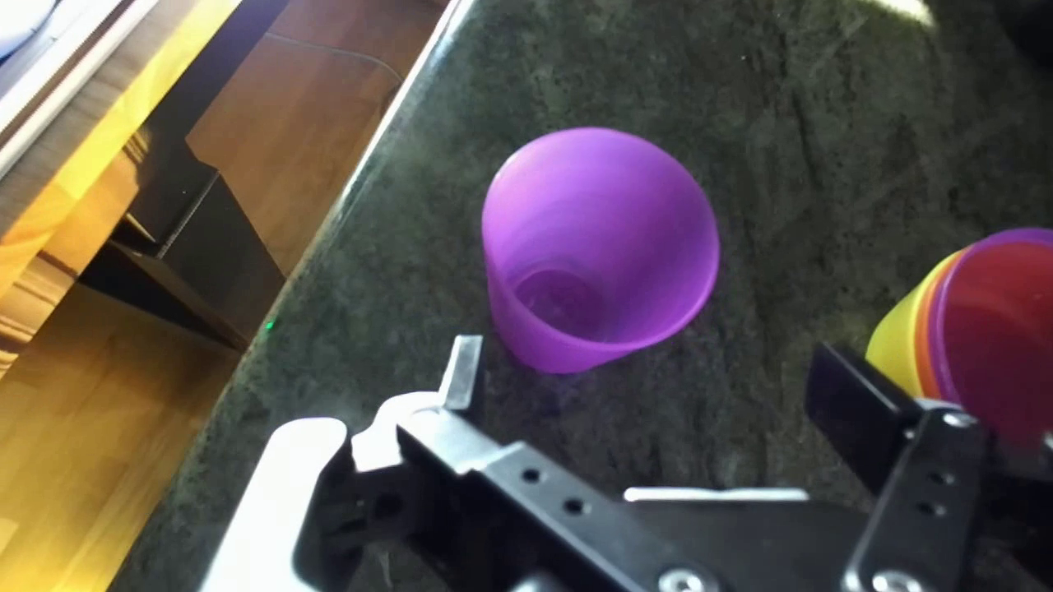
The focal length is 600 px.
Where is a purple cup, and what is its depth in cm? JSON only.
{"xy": [601, 245], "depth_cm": 25.3}
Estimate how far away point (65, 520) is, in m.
1.029
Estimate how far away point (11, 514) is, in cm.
101.6
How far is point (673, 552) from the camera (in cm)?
7.5
